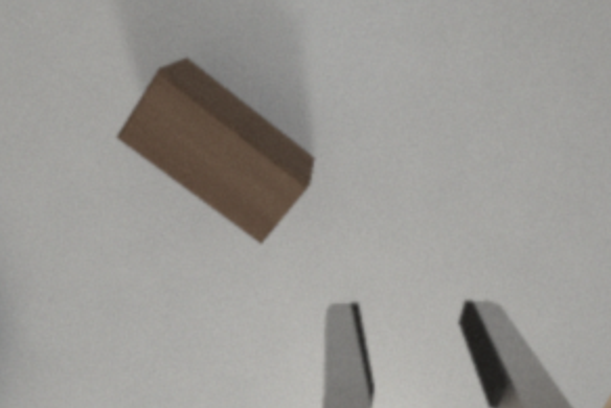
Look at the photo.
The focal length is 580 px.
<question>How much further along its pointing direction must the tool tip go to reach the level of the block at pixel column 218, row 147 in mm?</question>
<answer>86</answer>
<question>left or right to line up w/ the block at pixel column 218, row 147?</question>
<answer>left</answer>
